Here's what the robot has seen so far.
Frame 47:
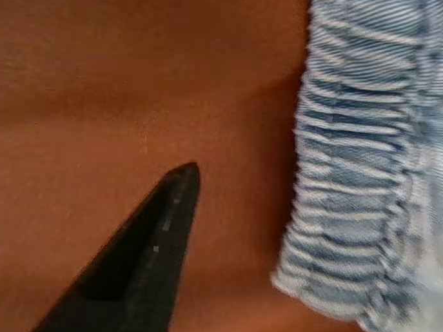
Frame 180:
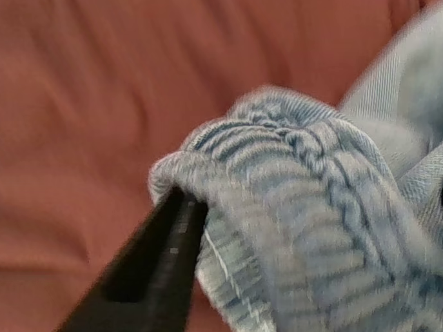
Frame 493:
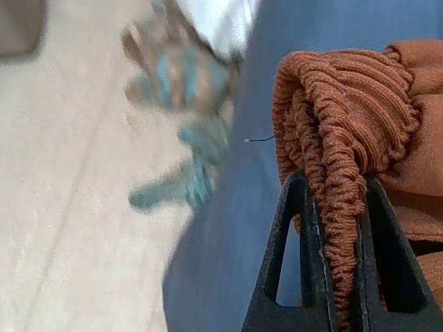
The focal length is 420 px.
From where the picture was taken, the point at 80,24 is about 1.00m away.
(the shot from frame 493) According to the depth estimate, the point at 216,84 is 0.90m from the camera.
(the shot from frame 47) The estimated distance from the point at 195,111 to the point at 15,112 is 0.05m.
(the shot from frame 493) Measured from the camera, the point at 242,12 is 0.73m away.
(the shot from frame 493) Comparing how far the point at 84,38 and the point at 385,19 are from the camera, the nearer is the point at 385,19.
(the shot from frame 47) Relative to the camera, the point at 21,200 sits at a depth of 0.14m.
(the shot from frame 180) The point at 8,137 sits 0.17m from the camera.
